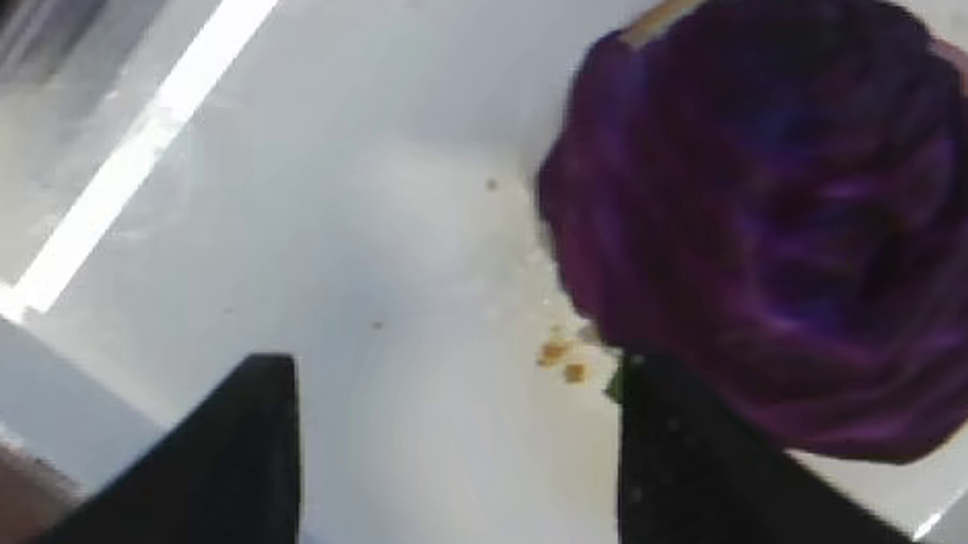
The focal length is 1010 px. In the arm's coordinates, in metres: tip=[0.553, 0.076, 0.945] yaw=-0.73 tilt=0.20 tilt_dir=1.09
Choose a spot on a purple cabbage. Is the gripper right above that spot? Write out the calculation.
Purple cabbage: pixel (802, 198)
Going straight down, the gripper lands at: (477, 231)
Error right in the picture ~ 0.057 m
Error up in the picture ~ 0.016 m
Picture right, in the arm's axes = (cos(yaw), sin(yaw)) = (cos(-0.73), sin(-0.73)) = (0.745, -0.667)
Picture up, in the arm's axes = (-sin(yaw), cos(yaw)) = (0.667, 0.745)
Move = error right * picture right + error up * picture up = 0.057 * (0.745, -0.667) + 0.016 * (0.667, 0.745) = (0.053, -0.026) m
New position = tip + move = (0.553, 0.076) + (0.053, -0.026) = (0.606, 0.050) m
Length of the move = sqrt(0.053**2 + (-0.026)**2) = 0.059 m
Lined up (within 0.02 m)? 0.059 >= 0.02, so no
